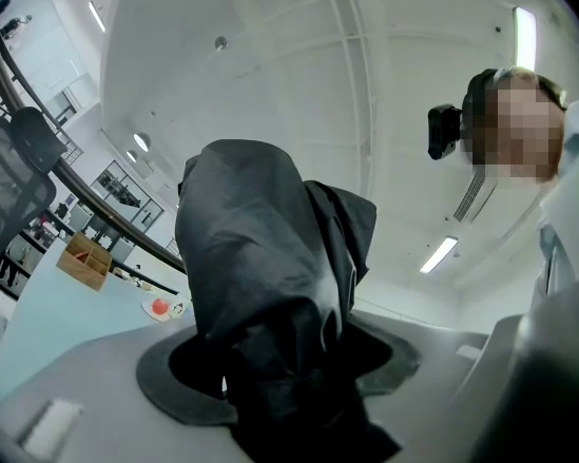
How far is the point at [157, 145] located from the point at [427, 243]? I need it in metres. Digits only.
8.211
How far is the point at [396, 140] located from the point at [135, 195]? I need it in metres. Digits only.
8.418
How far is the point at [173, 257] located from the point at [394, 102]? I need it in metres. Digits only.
2.682
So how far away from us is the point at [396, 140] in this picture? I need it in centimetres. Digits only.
176.4
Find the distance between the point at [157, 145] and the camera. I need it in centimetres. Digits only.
412.9
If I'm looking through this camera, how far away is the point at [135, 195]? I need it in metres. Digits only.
4.934
